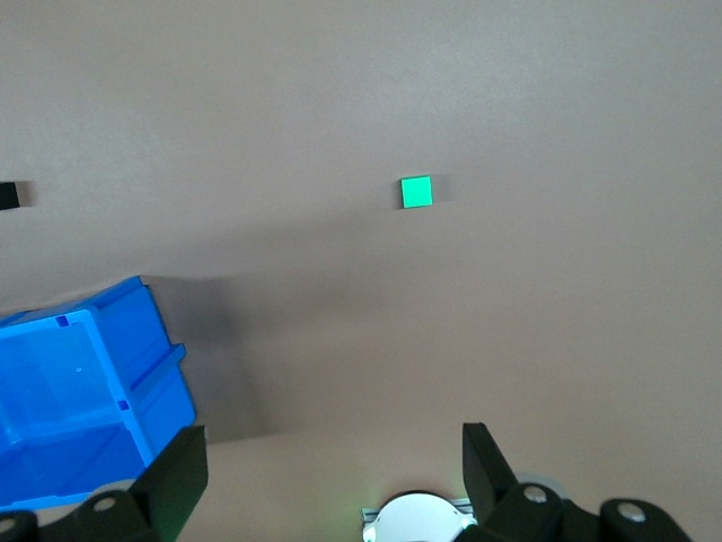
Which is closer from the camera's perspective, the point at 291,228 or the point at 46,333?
the point at 291,228

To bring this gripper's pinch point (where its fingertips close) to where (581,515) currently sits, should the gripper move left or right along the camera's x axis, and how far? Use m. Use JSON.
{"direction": "right", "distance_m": 0.063}

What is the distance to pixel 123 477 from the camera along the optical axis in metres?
0.565

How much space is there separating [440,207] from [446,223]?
0.022 meters

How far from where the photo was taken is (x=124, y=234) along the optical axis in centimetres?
60.8

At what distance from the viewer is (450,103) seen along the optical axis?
533 millimetres

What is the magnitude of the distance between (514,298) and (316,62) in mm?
399

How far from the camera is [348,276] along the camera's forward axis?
60.4 cm

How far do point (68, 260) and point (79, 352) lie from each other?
5.62 inches

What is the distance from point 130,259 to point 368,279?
340 mm

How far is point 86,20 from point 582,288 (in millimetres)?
720

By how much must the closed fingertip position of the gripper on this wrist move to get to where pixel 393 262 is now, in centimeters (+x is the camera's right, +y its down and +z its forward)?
(5.1, -7.4, 43.1)

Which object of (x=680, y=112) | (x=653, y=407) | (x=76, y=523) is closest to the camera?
(x=76, y=523)

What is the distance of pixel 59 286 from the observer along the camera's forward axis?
638 mm

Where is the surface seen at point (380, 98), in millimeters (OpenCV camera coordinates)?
(21, -214, 536)

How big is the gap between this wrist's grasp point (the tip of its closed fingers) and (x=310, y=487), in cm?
62.4

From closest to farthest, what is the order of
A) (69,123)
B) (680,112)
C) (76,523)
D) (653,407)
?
(76,523) → (680,112) → (69,123) → (653,407)

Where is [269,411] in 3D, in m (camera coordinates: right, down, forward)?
(-0.147, 0.215, 0.675)

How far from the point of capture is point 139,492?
11.4cm

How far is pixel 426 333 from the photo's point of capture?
62.0 centimetres

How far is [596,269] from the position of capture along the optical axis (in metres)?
0.578

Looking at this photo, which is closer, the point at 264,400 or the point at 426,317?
the point at 426,317

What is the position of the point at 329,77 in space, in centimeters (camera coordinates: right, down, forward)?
(-4.1, -23.9, 53.3)

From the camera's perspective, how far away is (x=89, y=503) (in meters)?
0.102

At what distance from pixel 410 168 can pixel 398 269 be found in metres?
0.134

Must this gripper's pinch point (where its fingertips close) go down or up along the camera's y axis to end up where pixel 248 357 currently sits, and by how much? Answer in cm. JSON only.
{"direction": "down", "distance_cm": 6.6}

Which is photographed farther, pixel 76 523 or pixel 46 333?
pixel 46 333
